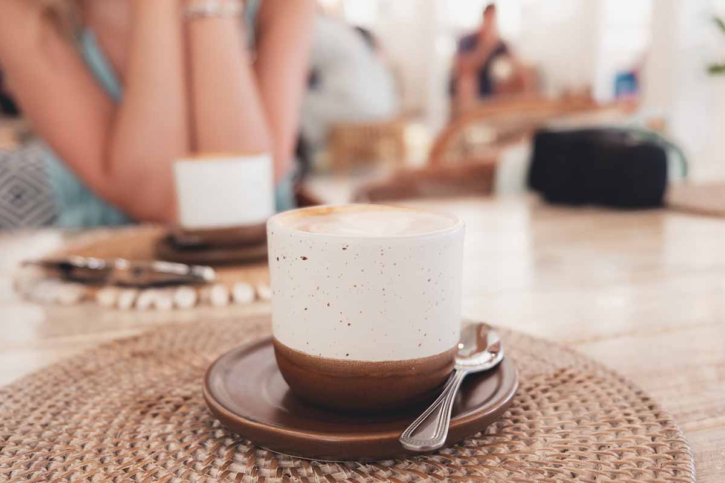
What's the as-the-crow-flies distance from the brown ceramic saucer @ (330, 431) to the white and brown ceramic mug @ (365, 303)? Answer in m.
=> 0.055 m
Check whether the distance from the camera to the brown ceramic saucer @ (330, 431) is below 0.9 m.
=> Yes
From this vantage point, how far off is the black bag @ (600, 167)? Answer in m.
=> 1.063 m
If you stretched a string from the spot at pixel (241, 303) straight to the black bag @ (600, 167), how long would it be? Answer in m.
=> 0.532 m
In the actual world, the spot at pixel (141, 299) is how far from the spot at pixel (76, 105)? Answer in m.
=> 0.522 m
